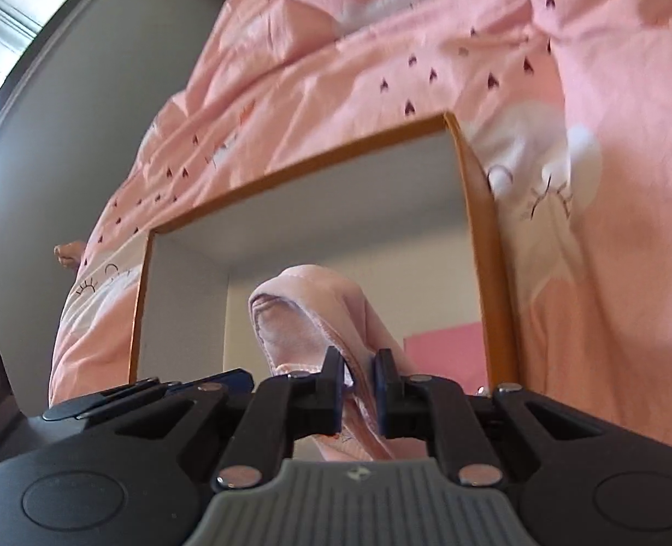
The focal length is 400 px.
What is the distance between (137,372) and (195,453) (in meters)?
0.307

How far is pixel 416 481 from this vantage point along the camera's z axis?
0.054m

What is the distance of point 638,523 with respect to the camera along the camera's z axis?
1.49 inches

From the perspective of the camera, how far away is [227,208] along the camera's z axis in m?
0.332

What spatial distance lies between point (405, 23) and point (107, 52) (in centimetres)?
145.8

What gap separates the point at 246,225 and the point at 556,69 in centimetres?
30.4

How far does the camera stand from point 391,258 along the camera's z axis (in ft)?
1.140

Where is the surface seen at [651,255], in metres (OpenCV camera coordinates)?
(0.170, -0.008, 0.174)

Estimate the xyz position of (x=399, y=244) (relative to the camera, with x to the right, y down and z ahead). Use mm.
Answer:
(54, -24, 346)

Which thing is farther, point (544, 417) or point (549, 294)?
point (549, 294)

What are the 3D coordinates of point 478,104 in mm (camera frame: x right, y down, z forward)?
(113, -135, 294)

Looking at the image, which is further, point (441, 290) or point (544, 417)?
point (441, 290)

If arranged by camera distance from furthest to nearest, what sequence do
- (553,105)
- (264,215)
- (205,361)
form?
1. (205,361)
2. (264,215)
3. (553,105)

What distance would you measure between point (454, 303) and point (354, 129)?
0.599 ft

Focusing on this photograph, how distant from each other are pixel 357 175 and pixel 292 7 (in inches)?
15.50

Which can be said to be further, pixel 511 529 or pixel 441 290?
pixel 441 290

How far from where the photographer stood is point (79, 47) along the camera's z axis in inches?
46.85

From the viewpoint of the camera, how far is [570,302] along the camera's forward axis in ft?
0.811

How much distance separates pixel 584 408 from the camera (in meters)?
0.208

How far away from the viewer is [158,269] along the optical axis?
370mm

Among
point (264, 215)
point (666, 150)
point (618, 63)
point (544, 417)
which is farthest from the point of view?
point (264, 215)

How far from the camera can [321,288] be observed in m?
0.131

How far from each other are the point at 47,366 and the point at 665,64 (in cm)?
161.8
